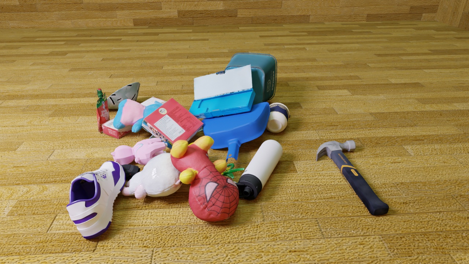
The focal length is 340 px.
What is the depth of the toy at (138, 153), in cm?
98.7
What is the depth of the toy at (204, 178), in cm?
80.8
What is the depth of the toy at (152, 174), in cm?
87.5
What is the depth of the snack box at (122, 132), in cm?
125.1
